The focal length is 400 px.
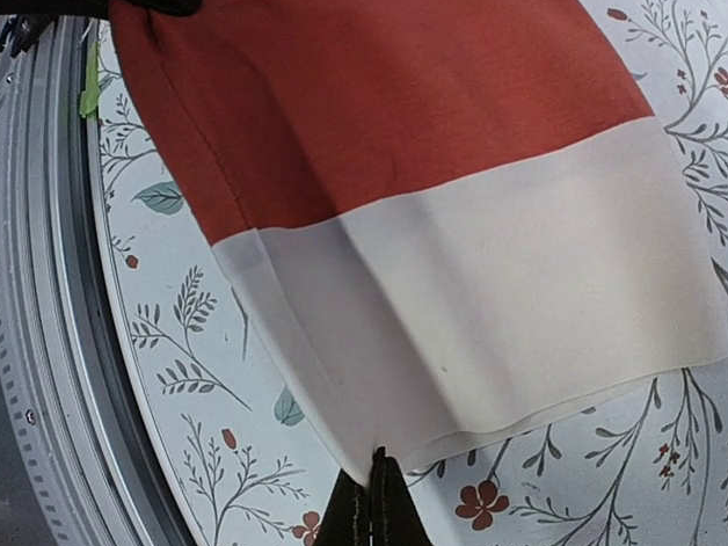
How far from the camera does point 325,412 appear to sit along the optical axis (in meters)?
0.101

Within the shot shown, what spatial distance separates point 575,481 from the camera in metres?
0.103

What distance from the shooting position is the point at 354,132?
4.58 inches

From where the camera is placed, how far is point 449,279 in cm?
10.9

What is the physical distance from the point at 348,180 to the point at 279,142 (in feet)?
0.084

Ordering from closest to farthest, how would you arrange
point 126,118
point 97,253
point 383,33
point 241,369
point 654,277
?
point 654,277 < point 383,33 < point 241,369 < point 126,118 < point 97,253

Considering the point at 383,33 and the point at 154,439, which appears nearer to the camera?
the point at 383,33

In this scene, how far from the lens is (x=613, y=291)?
97 millimetres

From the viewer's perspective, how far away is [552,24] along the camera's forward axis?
100 mm

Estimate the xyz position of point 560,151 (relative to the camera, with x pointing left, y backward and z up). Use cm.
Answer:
(-5.7, -10.1, 3.5)

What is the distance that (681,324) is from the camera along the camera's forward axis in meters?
0.090

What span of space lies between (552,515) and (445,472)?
41 millimetres

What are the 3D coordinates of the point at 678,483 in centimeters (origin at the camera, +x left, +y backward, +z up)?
(-10.8, -9.2, -7.2)

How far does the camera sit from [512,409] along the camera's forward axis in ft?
0.350

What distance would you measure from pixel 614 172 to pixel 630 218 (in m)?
0.014

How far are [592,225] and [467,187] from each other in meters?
0.038

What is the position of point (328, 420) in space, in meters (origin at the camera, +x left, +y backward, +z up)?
(0.009, -0.100, -0.039)

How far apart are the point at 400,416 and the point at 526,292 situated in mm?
50

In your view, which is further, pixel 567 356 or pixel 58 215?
pixel 58 215

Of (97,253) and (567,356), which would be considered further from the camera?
(97,253)

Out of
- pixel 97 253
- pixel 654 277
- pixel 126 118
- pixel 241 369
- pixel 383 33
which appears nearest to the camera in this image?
pixel 654 277

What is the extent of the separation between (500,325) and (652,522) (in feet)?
0.317

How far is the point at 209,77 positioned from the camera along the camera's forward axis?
0.112 meters
